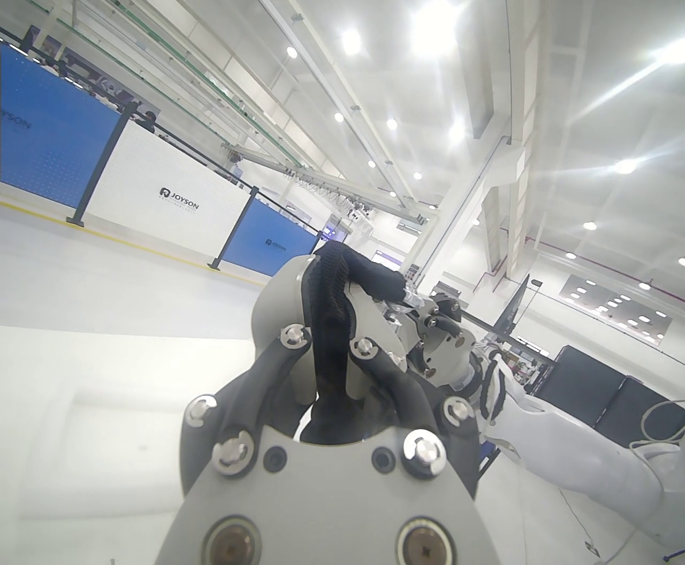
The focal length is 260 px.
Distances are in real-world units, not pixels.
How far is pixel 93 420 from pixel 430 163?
648.9 centimetres

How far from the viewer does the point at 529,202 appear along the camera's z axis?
18.034 ft

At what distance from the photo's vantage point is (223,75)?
5.03 meters

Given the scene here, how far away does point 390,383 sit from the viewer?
0.269 ft

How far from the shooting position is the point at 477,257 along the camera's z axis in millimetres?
7286

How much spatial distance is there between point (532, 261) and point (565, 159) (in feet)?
11.83

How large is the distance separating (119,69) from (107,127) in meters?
3.92

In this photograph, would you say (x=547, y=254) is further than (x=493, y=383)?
Yes

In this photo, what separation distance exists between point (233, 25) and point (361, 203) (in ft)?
13.93

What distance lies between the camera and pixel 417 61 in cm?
359.0

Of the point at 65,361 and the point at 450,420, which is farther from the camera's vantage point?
the point at 65,361

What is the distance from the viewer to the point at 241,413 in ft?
0.22

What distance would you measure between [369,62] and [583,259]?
6634mm

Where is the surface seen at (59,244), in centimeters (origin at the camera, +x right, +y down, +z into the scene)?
(-206.6, -28.9, 179.5)

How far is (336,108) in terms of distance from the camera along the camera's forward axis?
16.626 ft

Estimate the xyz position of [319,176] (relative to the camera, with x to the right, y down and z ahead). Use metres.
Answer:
(-0.330, -2.641, 6.364)

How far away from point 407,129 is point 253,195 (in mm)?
3626

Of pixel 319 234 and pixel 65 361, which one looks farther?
pixel 319 234

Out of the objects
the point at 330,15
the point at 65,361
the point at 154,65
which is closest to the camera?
the point at 65,361

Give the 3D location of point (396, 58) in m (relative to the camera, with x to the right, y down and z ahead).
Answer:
(0.977, -3.415, 3.719)

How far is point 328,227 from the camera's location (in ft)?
21.98

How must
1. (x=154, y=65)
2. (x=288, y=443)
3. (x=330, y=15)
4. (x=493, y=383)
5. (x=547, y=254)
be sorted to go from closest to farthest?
1. (x=288, y=443)
2. (x=493, y=383)
3. (x=330, y=15)
4. (x=154, y=65)
5. (x=547, y=254)

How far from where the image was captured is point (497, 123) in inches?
162.78
